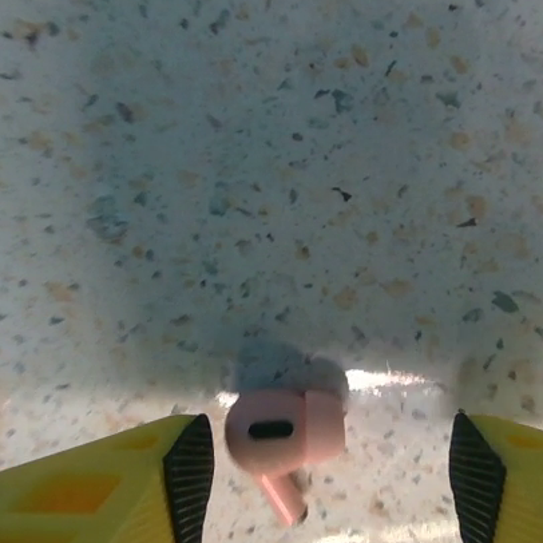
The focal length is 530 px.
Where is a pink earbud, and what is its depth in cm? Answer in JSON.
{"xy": [281, 429], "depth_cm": 9.0}
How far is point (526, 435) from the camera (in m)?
0.080
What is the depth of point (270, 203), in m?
0.091
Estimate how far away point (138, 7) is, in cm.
8.3
